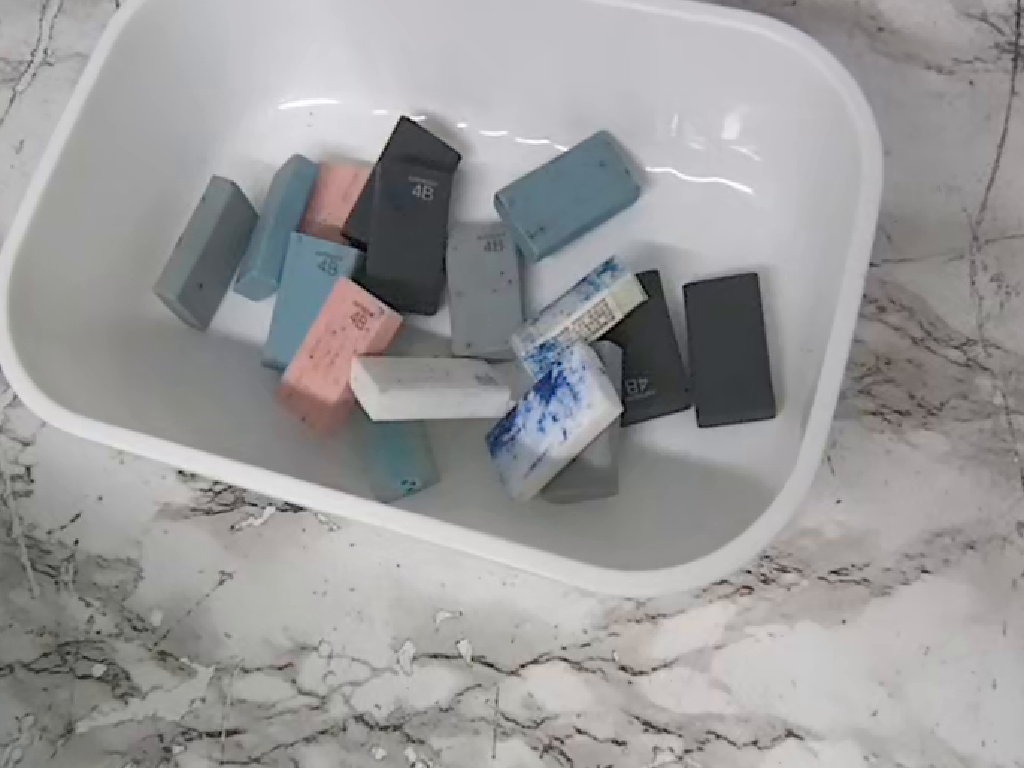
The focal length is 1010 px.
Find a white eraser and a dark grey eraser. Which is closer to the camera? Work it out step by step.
White eraser: at (402, 385), depth ≈ 30.9 cm
Dark grey eraser: at (212, 243), depth ≈ 34.7 cm
Comparison: 30.9 < 34.7
Closer to the camera: white eraser
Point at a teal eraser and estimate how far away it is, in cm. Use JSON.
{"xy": [293, 181], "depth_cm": 34.7}
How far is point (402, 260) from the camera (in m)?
0.34
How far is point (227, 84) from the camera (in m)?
0.36
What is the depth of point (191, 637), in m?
0.33
